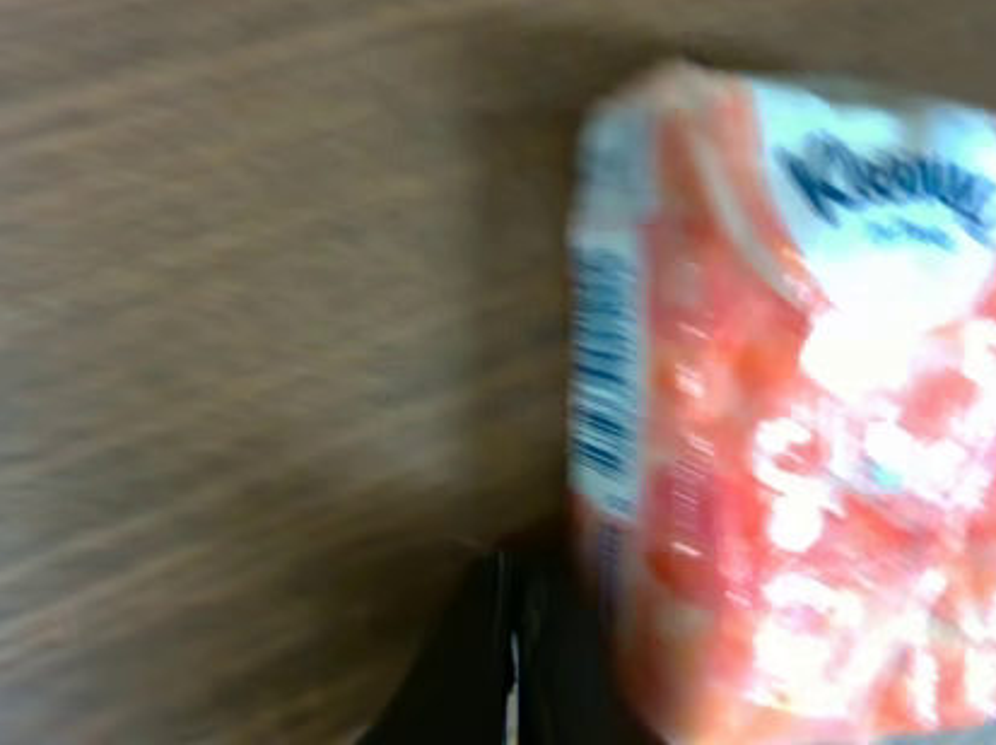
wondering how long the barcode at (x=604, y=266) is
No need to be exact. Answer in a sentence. At full length, the barcode at (x=604, y=266) measures close to 1 inch.
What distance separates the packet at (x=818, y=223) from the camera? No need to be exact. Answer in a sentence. The camera sees the packet at (x=818, y=223) at a depth of 3 inches.
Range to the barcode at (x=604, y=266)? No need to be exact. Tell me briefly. The scene depth at the barcode at (x=604, y=266) is 4 inches.
